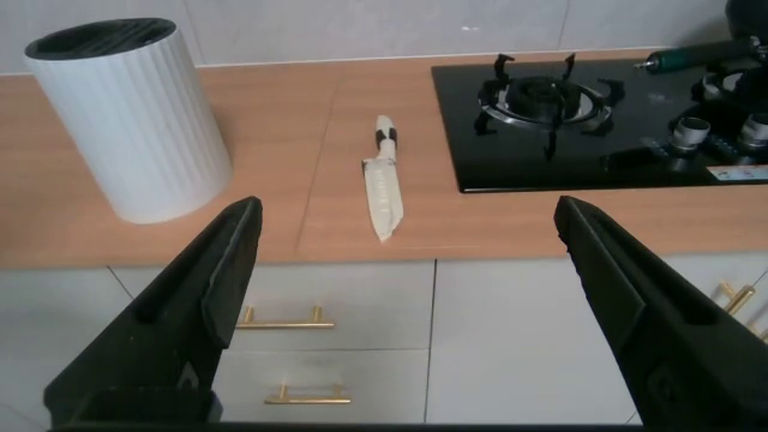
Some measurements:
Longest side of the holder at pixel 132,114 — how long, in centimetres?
Somewhere around 23.2 centimetres.

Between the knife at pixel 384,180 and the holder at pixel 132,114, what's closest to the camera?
The nearer one is the holder.

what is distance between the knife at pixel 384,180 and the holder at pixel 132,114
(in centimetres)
I get 28.0 centimetres.

